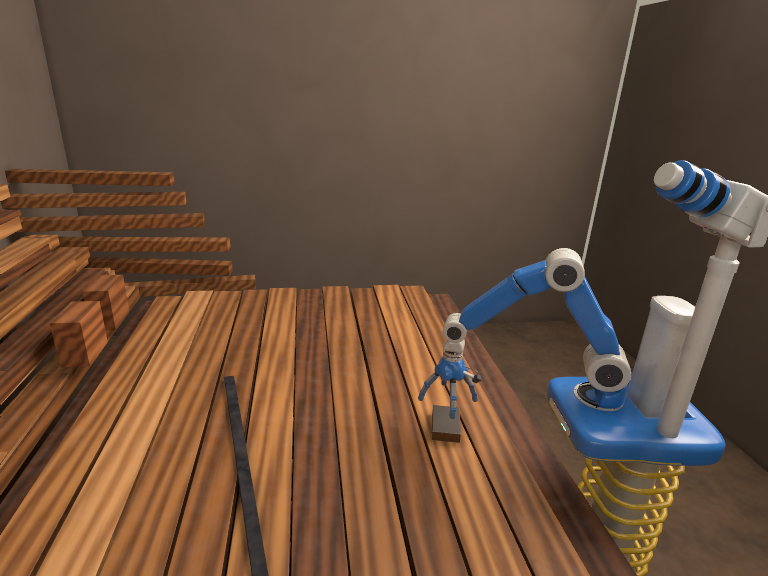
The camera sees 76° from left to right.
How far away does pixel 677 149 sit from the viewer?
319.5cm

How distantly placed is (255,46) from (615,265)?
3.04 metres

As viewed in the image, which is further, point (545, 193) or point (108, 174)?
point (545, 193)

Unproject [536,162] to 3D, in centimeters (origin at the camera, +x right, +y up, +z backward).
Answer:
(112.4, 92.5, -361.6)

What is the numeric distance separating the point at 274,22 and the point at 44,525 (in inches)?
112.52

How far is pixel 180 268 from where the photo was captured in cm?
261.5

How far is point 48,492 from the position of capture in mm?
1308

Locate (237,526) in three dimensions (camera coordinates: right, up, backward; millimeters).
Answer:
(-369, -601, -1236)

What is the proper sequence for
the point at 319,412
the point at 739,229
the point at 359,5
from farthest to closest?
the point at 359,5 > the point at 319,412 > the point at 739,229

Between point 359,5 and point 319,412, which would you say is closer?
point 319,412

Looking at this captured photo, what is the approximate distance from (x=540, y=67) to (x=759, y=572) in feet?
9.97

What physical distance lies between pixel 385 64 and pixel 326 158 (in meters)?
0.72

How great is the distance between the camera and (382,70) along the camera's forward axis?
3.21 m

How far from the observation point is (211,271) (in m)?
2.63

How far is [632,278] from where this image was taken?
3662 mm

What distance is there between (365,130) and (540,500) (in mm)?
2652

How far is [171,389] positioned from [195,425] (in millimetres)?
236

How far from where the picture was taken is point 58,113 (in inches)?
119.10

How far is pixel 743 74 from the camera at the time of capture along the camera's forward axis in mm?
2706

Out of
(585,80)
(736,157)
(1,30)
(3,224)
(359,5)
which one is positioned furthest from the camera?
(585,80)

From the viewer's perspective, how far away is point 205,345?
2.04 metres

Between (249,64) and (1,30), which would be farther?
(249,64)

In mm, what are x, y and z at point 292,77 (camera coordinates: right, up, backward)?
(-587, 1350, -3145)
